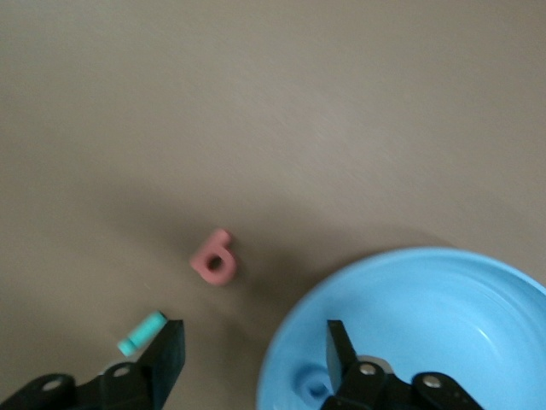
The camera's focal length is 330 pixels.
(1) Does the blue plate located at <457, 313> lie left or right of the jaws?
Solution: Right
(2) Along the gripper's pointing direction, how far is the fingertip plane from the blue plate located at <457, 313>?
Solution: 4.1 centimeters
